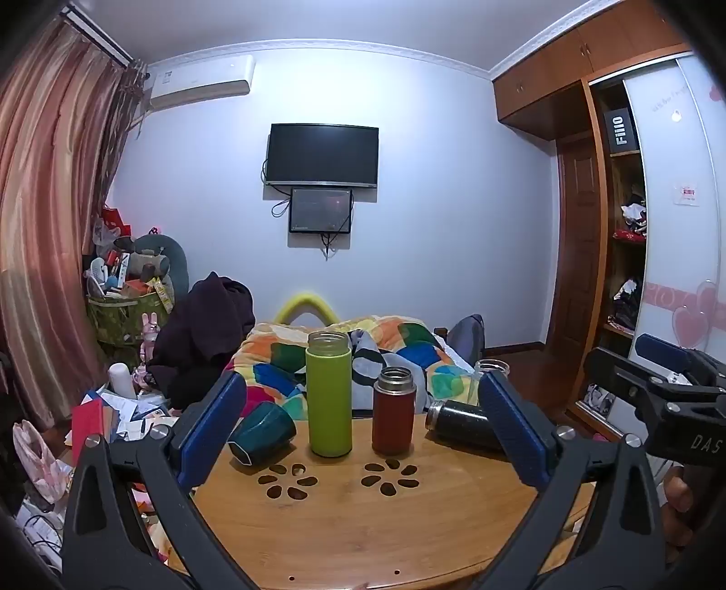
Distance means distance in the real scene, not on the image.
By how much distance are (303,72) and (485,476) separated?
2.35m

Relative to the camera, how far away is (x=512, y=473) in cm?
29.2

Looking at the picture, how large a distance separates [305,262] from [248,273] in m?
0.41

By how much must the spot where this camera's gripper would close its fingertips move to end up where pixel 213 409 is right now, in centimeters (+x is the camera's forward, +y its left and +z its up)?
(-4.8, 5.3, -0.6)

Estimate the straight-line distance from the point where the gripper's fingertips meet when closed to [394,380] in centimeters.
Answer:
24.7

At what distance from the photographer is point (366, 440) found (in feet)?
1.32

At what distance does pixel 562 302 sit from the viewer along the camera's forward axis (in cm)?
206.5

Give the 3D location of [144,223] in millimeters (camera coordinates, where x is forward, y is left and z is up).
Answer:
(1567, 1638, 519)

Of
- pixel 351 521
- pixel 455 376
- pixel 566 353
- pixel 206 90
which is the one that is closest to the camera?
pixel 351 521

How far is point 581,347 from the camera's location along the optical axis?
1800 mm

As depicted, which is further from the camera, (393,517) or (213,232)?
(213,232)

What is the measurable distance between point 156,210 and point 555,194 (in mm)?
3377

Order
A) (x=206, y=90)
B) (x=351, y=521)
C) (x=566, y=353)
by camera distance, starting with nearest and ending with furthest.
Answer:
(x=351, y=521) < (x=206, y=90) < (x=566, y=353)

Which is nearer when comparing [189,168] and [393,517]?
[393,517]

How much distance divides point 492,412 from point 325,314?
1.85m

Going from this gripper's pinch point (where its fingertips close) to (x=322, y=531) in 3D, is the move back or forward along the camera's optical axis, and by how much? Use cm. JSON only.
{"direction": "forward", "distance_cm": 8.5}

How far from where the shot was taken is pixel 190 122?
1.49 metres

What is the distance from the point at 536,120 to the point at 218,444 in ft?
8.59

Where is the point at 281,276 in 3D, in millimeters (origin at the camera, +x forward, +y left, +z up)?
(1842, 559, 117)

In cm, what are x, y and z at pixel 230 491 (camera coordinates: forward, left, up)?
(25.5, 16.7, -24.8)

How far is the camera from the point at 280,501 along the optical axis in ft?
0.84

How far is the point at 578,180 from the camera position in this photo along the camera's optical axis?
1.74 meters

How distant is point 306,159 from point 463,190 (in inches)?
46.00

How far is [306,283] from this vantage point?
1.88 meters

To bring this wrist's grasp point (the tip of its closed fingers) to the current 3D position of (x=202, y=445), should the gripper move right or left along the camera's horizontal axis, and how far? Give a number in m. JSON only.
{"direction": "left", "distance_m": 0.053}

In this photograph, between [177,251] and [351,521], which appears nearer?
[351,521]

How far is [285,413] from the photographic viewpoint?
1.190 feet
